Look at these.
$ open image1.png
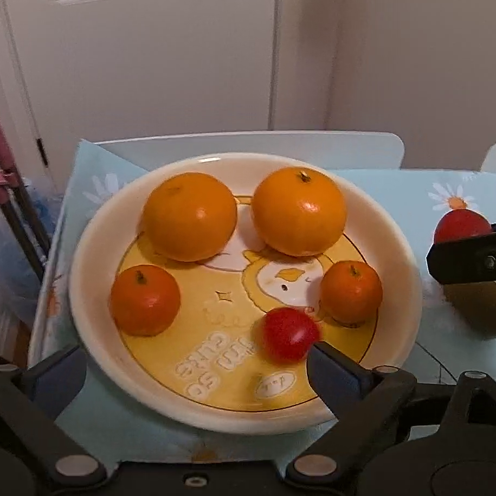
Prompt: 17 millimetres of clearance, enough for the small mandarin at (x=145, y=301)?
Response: nope

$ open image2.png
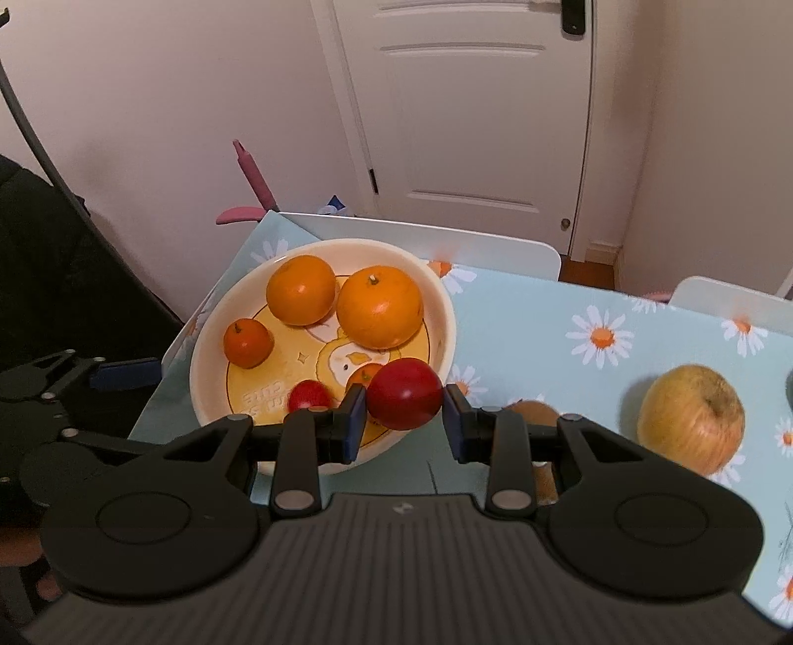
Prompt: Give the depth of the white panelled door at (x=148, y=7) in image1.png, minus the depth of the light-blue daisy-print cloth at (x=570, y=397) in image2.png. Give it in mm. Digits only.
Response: 734

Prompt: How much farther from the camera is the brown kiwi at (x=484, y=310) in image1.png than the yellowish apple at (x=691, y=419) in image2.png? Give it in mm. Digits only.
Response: 62

